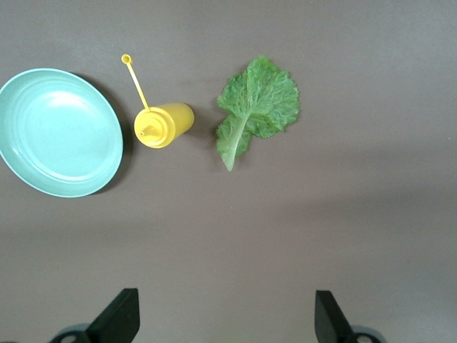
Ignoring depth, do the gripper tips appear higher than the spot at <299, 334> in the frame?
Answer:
Yes.
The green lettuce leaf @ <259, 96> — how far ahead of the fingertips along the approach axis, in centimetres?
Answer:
In the gripper's forward direction, the gap from the tips to the green lettuce leaf @ <259, 96> measures 30.9 cm.
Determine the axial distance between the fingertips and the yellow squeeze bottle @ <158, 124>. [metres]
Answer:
The gripper's remaining advance to be level with the yellow squeeze bottle @ <158, 124> is 0.185 m.
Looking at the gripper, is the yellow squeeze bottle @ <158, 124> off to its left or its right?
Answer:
The lateral correction needed for the yellow squeeze bottle @ <158, 124> is to the left.
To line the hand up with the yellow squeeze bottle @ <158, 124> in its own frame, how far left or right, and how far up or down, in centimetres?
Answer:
Aligning the claw with the yellow squeeze bottle @ <158, 124> in gripper coordinates takes 8.9 cm to the left and 10.9 cm up.
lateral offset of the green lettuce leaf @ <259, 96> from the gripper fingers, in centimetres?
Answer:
The left-right offset of the green lettuce leaf @ <259, 96> with respect to the end effector is 2.8 cm to the right.
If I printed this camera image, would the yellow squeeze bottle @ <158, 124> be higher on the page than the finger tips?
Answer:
Yes.
